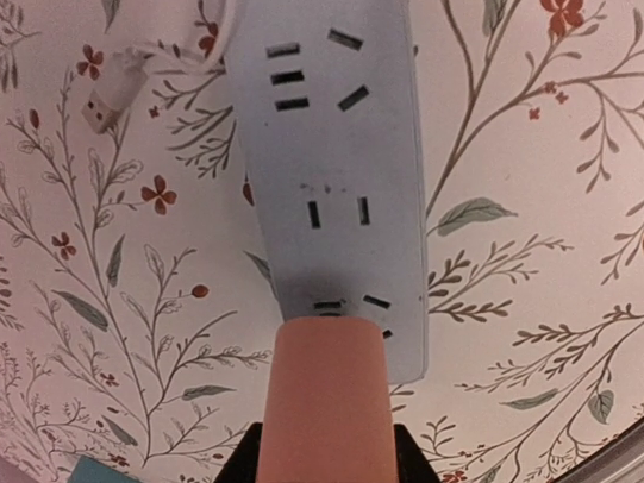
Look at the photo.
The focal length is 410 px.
[request] Which is nearest the camera out of point <404, 113> and point <137, 371>?
A: point <137, 371>
B: point <404, 113>
[reply] B
[request] Which is nearest the camera out of point <64, 88> and point <42, 331>?
A: point <42, 331>
B: point <64, 88>
[reply] B
[request] Which is nearest the camera out of point <532, 35> and point <72, 140>?
A: point <532, 35>
B: point <72, 140>
[reply] A
